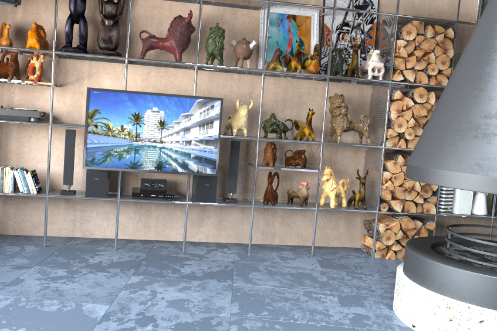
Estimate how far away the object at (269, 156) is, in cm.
455.3
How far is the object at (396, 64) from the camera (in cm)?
463.5
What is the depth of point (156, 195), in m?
4.422
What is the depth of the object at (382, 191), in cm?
472.0
